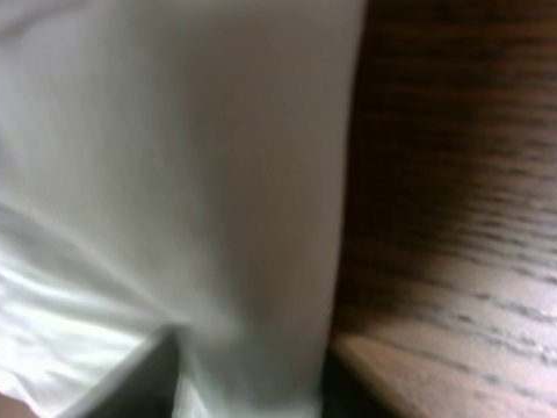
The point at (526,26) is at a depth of 5.6 centimetres.
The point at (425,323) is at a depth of 8.5 centimetres.
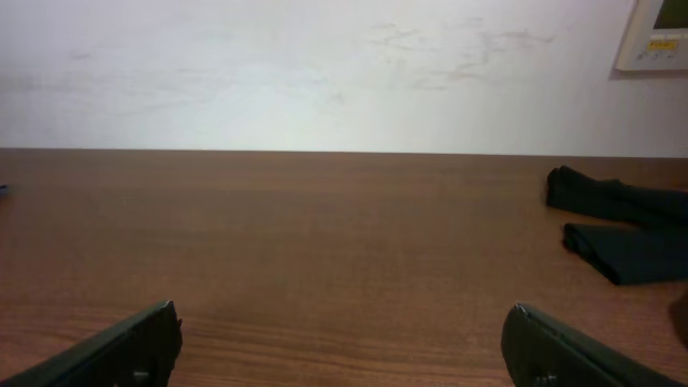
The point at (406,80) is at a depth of 56.2 centimetres.
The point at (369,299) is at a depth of 32.5 centimetres.
